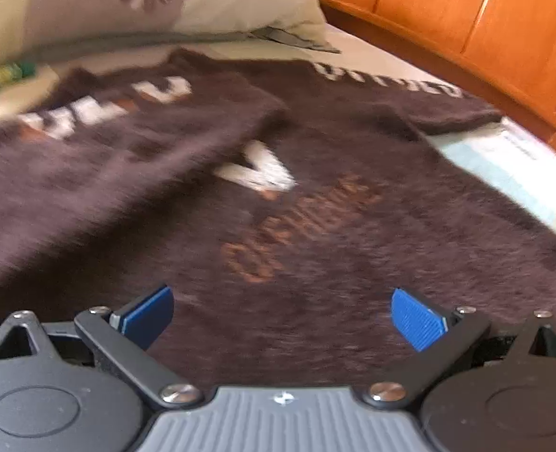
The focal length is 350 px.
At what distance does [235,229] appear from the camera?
22.5 centimetres

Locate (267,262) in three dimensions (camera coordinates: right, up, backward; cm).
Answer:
(-0.6, -2.2, -21.3)

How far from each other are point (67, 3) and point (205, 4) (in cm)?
20.9

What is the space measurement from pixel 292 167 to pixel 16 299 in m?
0.222

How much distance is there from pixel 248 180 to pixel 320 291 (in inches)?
4.12

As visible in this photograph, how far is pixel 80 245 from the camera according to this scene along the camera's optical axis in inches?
6.92

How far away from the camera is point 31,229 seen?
16.5 cm

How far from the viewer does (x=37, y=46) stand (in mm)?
337

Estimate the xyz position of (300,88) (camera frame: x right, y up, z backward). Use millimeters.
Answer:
(27, 164, -403)

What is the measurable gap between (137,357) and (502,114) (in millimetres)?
713

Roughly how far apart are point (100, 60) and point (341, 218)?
1.236 ft

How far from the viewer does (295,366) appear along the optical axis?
0.555 ft

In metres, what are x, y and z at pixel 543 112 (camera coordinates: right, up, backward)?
(0.566, 0.231, -0.567)

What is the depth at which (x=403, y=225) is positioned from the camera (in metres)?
0.270

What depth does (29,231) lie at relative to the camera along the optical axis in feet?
0.536

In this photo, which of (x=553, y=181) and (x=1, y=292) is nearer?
(x=1, y=292)

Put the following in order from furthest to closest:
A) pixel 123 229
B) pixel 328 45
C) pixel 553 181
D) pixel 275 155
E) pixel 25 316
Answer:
pixel 328 45 > pixel 553 181 > pixel 275 155 > pixel 123 229 > pixel 25 316

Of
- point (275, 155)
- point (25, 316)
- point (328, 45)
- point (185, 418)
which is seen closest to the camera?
point (185, 418)

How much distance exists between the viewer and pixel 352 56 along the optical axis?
615mm

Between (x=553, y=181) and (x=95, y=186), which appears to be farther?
(x=553, y=181)

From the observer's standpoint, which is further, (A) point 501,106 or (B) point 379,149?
(A) point 501,106

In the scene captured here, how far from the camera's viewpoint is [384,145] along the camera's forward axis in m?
0.348

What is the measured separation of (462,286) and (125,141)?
0.279m
